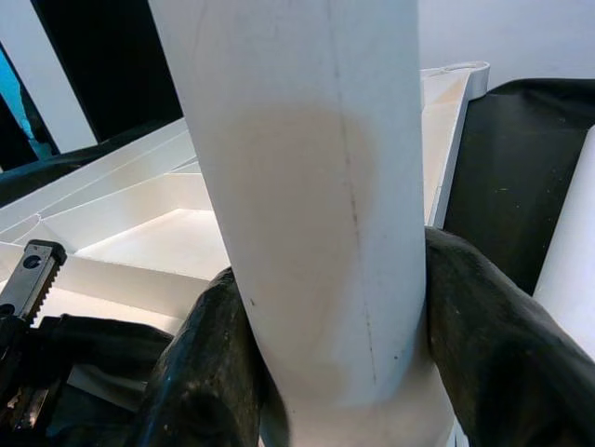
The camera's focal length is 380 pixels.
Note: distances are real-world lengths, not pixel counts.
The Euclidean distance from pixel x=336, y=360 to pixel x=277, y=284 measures 1.7 centimetres.
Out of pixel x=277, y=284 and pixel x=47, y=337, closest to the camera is pixel x=277, y=284.
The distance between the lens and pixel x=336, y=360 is 6.5 centimetres.
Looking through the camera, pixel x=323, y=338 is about 6.3 centimetres away.
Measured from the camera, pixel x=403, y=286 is 6.4 centimetres away.
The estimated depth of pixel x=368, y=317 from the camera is 6.2 centimetres.
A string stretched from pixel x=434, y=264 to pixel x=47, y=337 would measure 13.5 centimetres.
